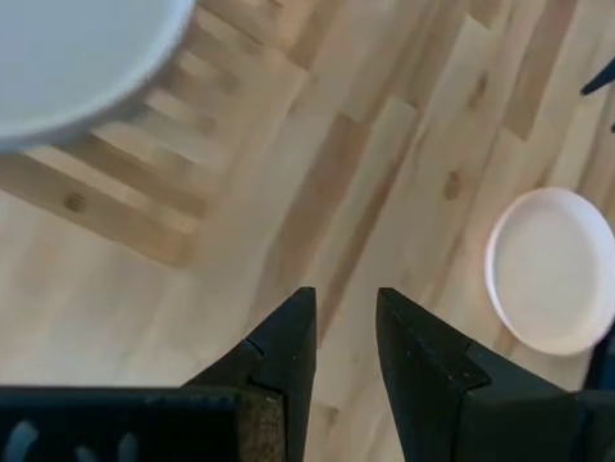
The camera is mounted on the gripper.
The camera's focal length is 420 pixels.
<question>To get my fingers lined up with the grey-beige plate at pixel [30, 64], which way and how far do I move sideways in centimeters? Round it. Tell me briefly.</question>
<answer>From here, 13 centimetres to the left.</answer>
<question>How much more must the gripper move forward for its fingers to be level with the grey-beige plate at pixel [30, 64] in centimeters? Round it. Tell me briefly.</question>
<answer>Estimated 10 centimetres.</answer>
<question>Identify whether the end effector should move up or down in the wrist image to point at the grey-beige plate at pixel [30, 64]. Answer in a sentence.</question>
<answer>Go up to aim at the grey-beige plate at pixel [30, 64].</answer>
